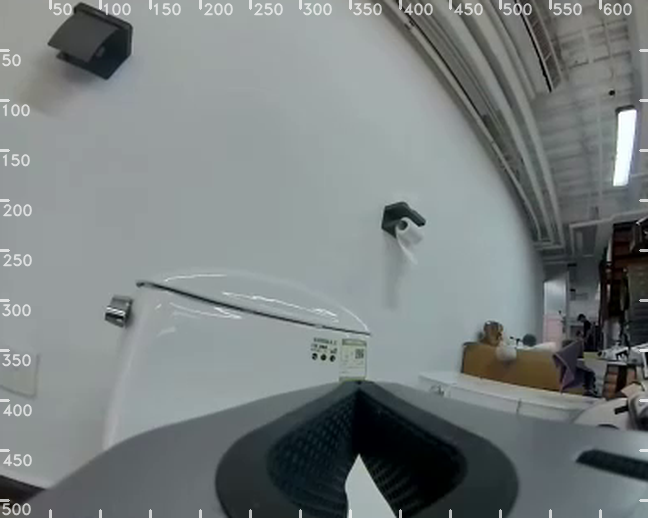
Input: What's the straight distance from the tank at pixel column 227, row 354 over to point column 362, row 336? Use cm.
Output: 22.4 centimetres
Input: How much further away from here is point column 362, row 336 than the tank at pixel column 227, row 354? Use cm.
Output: 13.2 centimetres
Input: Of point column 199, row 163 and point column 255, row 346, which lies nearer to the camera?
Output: Point column 255, row 346
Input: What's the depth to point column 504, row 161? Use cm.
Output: 206.0 centimetres
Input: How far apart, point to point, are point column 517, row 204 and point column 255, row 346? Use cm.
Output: 321.7 centimetres
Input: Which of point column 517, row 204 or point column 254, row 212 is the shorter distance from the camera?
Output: Point column 254, row 212
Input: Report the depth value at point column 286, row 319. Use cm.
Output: 34.5 centimetres
